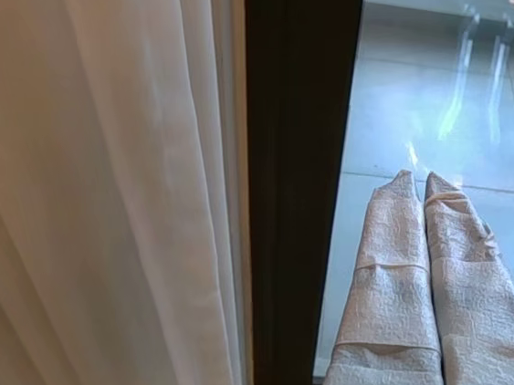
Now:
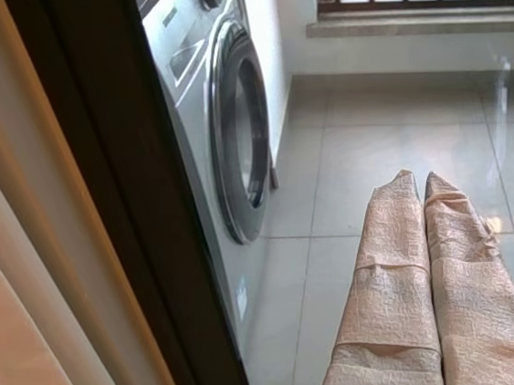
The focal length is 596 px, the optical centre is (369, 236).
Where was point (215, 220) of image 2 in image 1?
hidden
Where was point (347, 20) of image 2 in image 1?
out of view
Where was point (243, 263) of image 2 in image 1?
hidden
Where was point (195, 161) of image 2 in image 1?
hidden
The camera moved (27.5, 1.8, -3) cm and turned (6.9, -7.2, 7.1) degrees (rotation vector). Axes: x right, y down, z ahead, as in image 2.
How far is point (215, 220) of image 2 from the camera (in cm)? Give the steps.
In image 1: hidden, so can't triangulate
Depth by eye ≈ 113.6 cm
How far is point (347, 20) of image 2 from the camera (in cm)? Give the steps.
In image 1: out of view, so can't triangulate
Depth by eye ≈ 204.6 cm
